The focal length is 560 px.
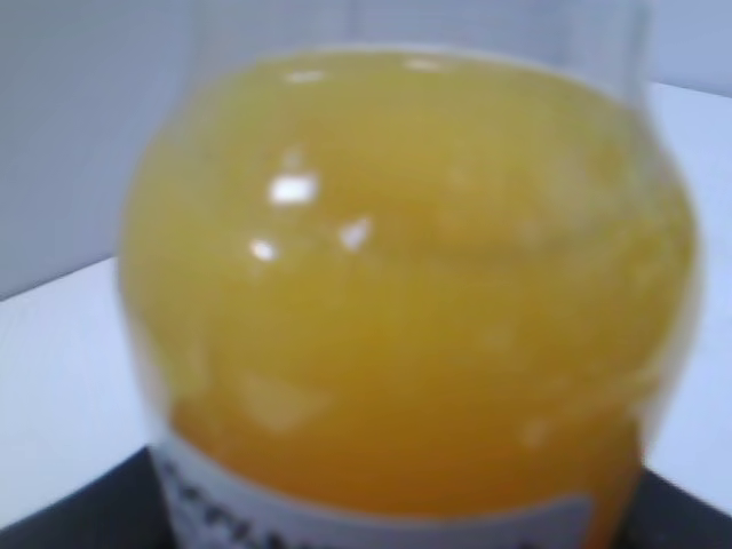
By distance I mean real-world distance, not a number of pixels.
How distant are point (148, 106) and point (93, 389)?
0.155 m

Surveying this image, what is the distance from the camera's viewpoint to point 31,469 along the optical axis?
0.655 feet

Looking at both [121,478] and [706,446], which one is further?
[706,446]

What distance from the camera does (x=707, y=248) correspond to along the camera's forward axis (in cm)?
32.8

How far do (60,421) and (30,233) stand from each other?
4.96 inches

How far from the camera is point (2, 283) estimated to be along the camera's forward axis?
292 mm

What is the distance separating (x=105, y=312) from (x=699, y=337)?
0.282m

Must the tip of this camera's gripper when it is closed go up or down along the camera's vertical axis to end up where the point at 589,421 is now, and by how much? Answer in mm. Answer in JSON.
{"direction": "down", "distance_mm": 34}

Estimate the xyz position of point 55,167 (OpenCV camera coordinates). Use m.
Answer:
(-0.162, -0.047, 0.293)

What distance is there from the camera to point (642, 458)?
0.218 meters

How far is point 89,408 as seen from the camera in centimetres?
22.3

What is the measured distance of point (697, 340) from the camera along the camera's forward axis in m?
0.263

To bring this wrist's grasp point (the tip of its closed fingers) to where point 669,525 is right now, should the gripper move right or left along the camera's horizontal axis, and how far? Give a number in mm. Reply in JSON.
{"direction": "right", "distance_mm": 32}

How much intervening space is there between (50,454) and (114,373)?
0.043 meters

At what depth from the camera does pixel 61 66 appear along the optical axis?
0.275 meters

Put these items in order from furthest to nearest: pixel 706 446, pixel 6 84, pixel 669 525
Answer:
pixel 6 84, pixel 706 446, pixel 669 525

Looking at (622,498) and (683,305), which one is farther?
(683,305)

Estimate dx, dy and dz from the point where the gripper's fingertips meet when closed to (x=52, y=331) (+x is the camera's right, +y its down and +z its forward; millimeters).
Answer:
(-149, 1, 143)

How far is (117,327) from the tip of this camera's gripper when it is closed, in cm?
19.1

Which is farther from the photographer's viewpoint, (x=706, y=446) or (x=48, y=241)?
(x=48, y=241)

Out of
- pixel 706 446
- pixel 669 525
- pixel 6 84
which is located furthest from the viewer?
pixel 6 84

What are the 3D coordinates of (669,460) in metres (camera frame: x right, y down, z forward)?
(0.109, 0.073, 0.206)

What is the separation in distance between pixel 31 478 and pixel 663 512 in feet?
0.672

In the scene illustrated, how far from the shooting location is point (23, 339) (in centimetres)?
25.8

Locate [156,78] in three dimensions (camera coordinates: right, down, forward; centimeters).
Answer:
(-11.4, -9.7, 30.2)

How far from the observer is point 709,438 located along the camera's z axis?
0.214m

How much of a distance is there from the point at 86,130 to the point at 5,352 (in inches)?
4.63
